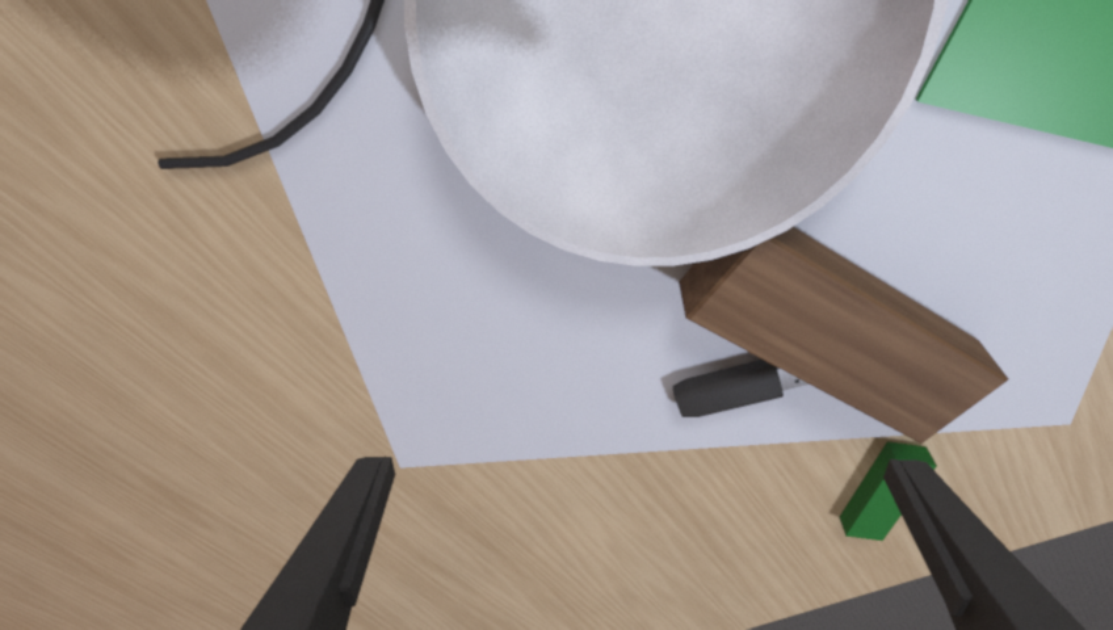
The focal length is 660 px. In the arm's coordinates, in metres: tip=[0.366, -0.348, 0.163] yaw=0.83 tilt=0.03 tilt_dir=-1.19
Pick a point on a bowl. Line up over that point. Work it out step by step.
Bowl: at (666, 112)
Spot straight below the gripper: (617, 199)
Gap right in the picture: about 0.015 m
Gap up in the picture: about 0.024 m
Picture right, in the arm's axes = (cos(yaw), sin(yaw)) = (cos(0.83), sin(0.83)) = (0.675, 0.738)
Picture up, in the arm's axes = (-sin(yaw), cos(yaw)) = (-0.738, 0.675)
Move = gap right * picture right + gap up * picture up = 0.015 * (0.675, 0.738) + 0.024 * (-0.738, 0.675) = (-0.008, 0.027) m
New position = tip + move = (0.366, -0.348) + (-0.008, 0.027) = (0.358, -0.321) m
Length of the move = sqrt((-0.008)^2 + 0.027^2) = 0.028 m
Lined up before the move (within 0.02 m)? 0.028 >= 0.02, so no
